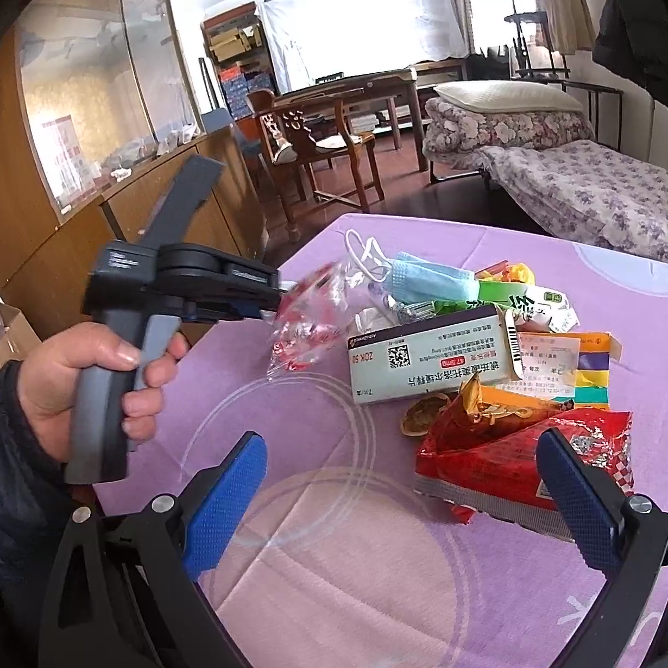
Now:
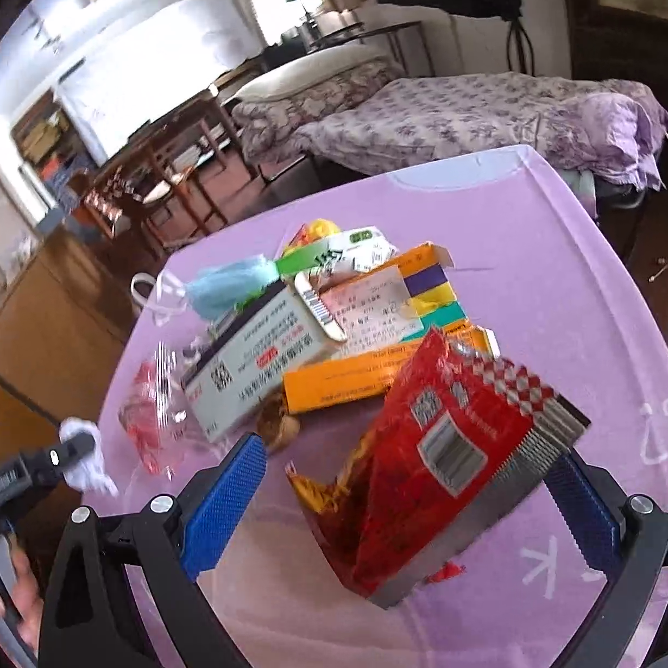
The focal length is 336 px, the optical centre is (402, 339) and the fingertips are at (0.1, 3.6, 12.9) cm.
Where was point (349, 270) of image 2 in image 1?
[544, 324]
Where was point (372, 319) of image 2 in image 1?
[541, 371]
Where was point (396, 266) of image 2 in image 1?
[578, 340]
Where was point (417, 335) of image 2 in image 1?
[566, 399]
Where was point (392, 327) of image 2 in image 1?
[552, 385]
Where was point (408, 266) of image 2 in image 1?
[587, 344]
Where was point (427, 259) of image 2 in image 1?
[603, 345]
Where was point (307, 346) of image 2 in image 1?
[491, 370]
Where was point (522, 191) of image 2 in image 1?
out of view
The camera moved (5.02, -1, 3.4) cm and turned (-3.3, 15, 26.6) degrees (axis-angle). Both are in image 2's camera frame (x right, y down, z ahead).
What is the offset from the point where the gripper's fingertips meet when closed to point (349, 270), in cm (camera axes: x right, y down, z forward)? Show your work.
Same point in image 1: (544, 324)
Lens distortion: too large to triangulate
Depth by eye ≈ 18.0 cm
Right of the camera = (x − centre x) × depth ÷ focal length = (349 − 402) × 18.0 ÷ 336 = -2.8 cm
Down from the camera = (y − centre y) × depth ÷ focal length = (270 − 339) × 18.0 ÷ 336 = -3.7 cm
Offset = (right, down, depth) − fingertips = (-2.8, -3.7, 18.0) − (0.1, 3.6, 12.9) = (-2.9, -7.3, 5.1) cm
Between the fingers? no
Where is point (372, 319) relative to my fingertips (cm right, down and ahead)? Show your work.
Same point in image 1: (541, 371)
Lens distortion: too large to triangulate
Depth by eye ≈ 18.7 cm
Right of the camera = (x − centre x) × depth ÷ focal length = (372 − 402) × 18.7 ÷ 336 = -1.7 cm
Down from the camera = (y − centre y) × depth ÷ focal length = (319 − 339) × 18.7 ÷ 336 = -1.1 cm
Offset = (right, down, depth) − fingertips = (-1.7, -1.1, 18.7) − (0.1, 3.6, 12.9) = (-1.8, -4.7, 5.8) cm
Between the fingers? no
